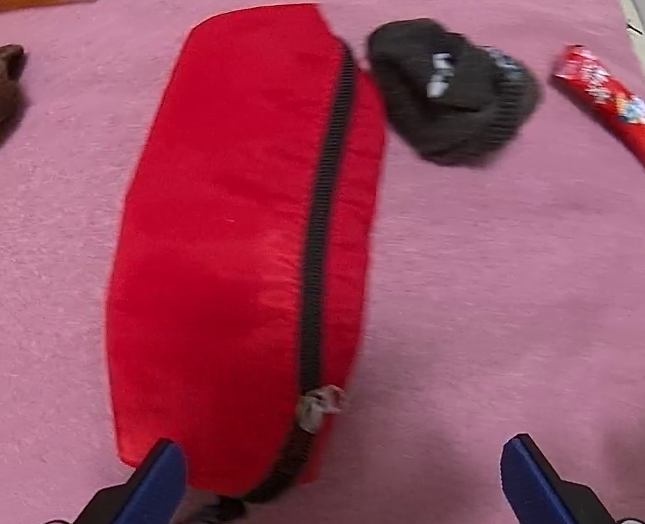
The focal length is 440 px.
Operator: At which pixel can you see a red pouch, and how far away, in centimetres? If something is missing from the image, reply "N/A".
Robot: x=236, y=249, 14.5 cm
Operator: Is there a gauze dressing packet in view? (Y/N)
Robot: N.
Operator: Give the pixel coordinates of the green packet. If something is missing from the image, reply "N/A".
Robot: N/A
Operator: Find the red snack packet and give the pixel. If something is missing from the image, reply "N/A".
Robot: x=613, y=108
